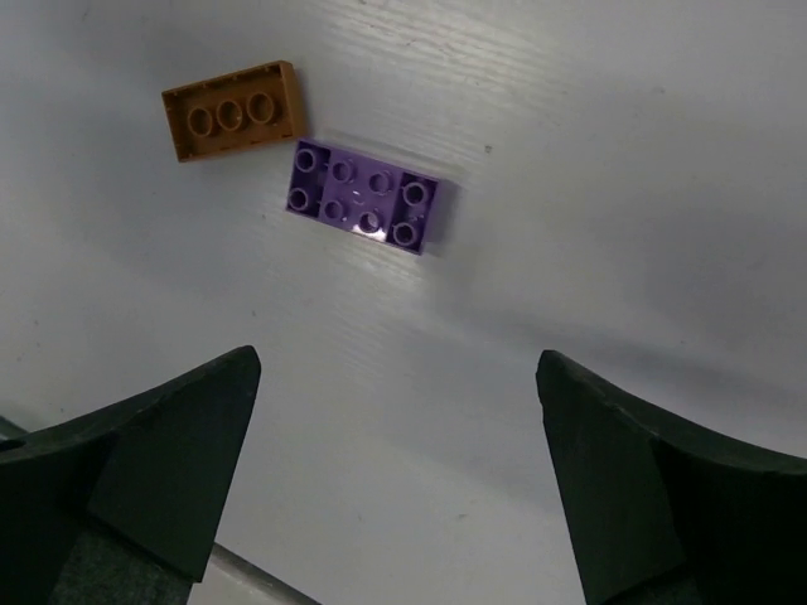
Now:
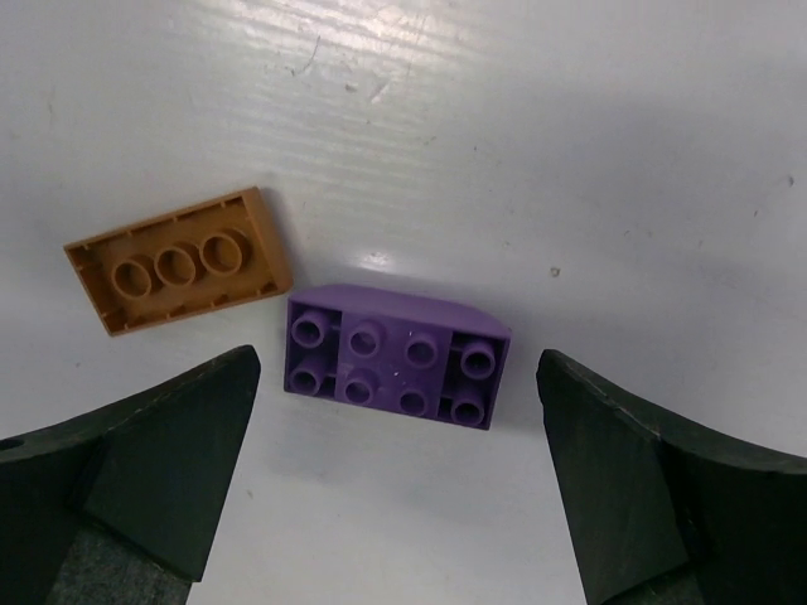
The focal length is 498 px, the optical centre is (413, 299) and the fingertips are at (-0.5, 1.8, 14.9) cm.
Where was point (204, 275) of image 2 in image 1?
[247, 122]
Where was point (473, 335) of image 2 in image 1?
[416, 176]
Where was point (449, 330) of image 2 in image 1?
[401, 170]
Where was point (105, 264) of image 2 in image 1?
[185, 107]
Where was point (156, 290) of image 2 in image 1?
[214, 131]
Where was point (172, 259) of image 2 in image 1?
[228, 108]
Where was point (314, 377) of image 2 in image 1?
[305, 195]
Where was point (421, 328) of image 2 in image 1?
[382, 166]
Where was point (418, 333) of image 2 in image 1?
[379, 169]
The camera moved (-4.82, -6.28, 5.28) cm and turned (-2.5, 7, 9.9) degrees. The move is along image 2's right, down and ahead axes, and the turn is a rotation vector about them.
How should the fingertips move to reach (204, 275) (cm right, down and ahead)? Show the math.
In image 1: (247, 122)
Lens distortion: small
Corrected for the turn = (247, 122) rotated by (2.5, -7, -9.9) degrees = (140, 126)
Disparity in y = 126 − 275 = -149 px
Pixels from centre = 126 − 299 = -173 px
Depth = (focal length × move down − pixels from centre × move ahead) / disparity = (498 × (-6.28) − (-173) × 5.28) / (-149) = (-3127.44 − (-913.44)) / (-149) = -2214 / (-149) = 14.9 cm
Right of the camera = (x − centre x) × depth / focal length = (204 − 413) × 14.9 / 498 = -6.3 cm
Down from the camera = (y − centre y) × depth / focal length = (275 − 299) × 14.9 / 498 = -0.7 cm
Offset = (right, down, depth) − fingertips = (-6.3, -0.7, 14.9) − (-0.5, 1.8, 14.9) = (-5.8, -2.5, 0.0) cm
Would closing now pinch that exact spot? no
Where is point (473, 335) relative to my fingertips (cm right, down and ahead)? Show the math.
In image 1: (416, 176)
Lens distortion: small
Corrected for the turn = (416, 176) rotated by (2.5, -7, -9.9) degrees = (331, 158)
Disparity in y = 158 − 335 = -177 px
Pixels from centre = 158 − 299 = -141 px
Depth = (focal length × move down − pixels from centre × move ahead) / disparity = (498 × (-6.28) − (-141) × 5.28) / (-177) = (-3127.44 − (-744.48)) / (-177) = -2382.96 / (-177) = 13.5 cm
Right of the camera = (x − centre x) × depth / focal length = (473 − 413) × 13.5 / 498 = 1.6 cm
Down from the camera = (y − centre y) × depth / focal length = (335 − 299) × 13.5 / 498 = 1.0 cm
Offset = (right, down, depth) − fingertips = (1.6, 1.0, 13.5) − (-0.5, 1.8, 14.9) = (2.1, -0.8, -1.4) cm
Would closing now pinch that exact spot? maybe
